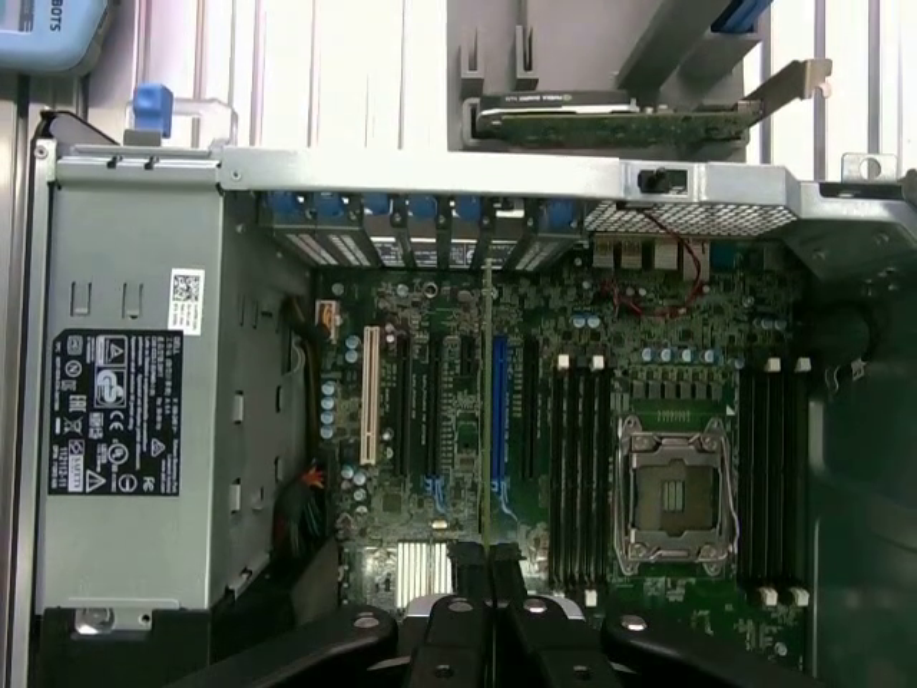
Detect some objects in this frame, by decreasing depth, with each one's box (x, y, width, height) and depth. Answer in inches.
blue plastic clip: [408, 195, 29, 26], 9.9 in
blue plastic clip: [544, 199, 32, 32], 9.8 in
blue plastic clip: [456, 196, 25, 26], 9.8 in
blue plastic clip: [268, 192, 34, 24], 9.8 in
blue plastic clip: [314, 192, 31, 26], 9.7 in
blue plastic clip: [363, 192, 28, 24], 9.7 in
blue plastic clip: [132, 83, 41, 56], 8.8 in

